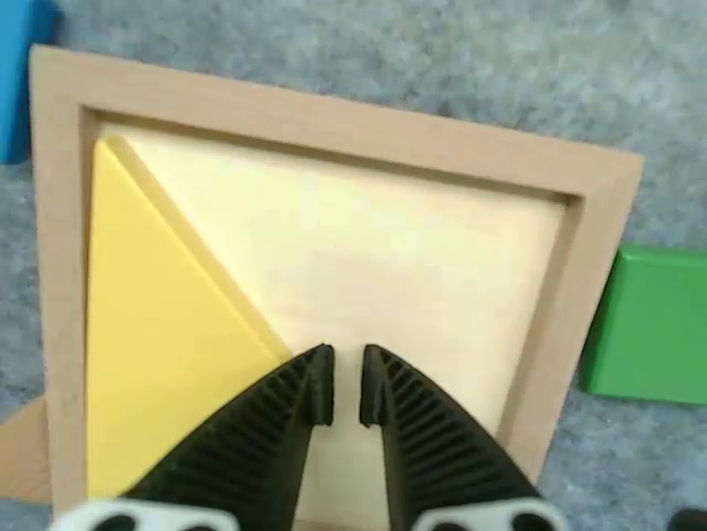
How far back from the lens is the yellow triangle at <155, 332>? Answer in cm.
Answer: Around 11.1 cm.
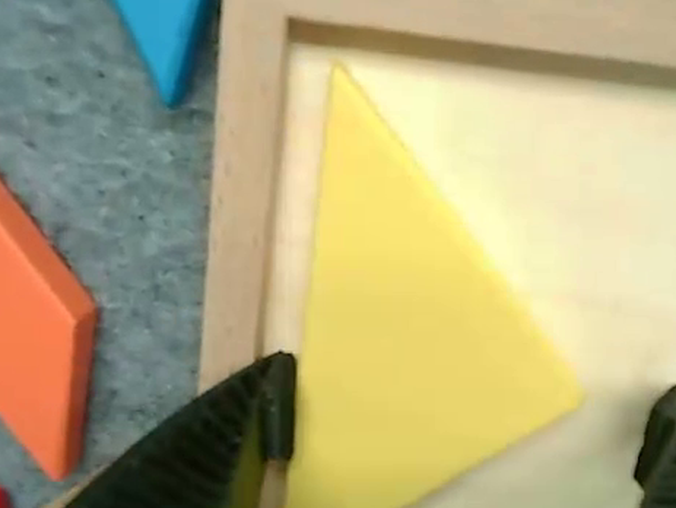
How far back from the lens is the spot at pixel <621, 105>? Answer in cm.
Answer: Around 10.2 cm.
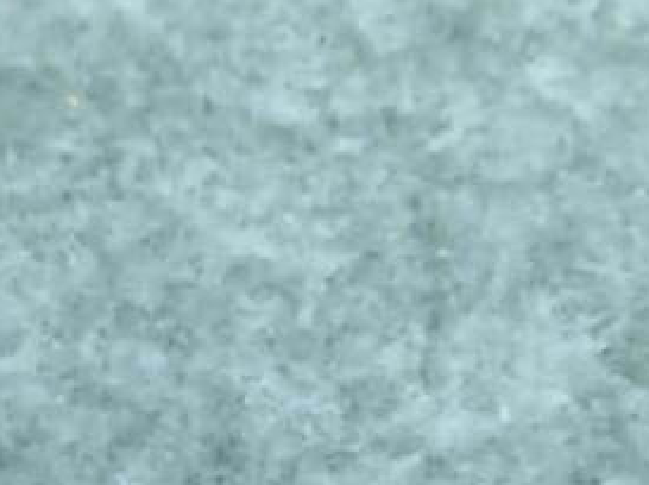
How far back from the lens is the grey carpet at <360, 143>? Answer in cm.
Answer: Around 12.5 cm.
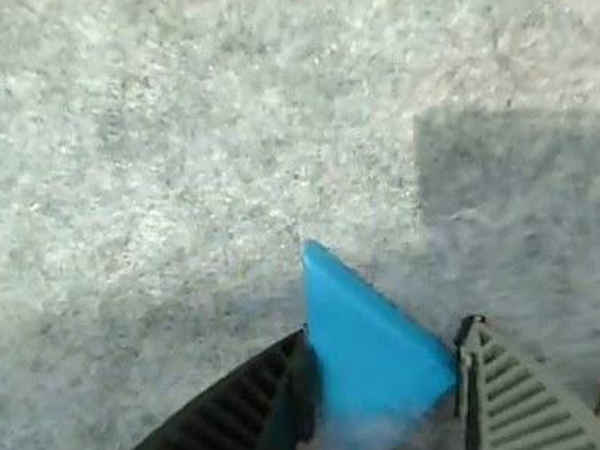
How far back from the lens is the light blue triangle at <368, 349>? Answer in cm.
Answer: Around 11.4 cm.
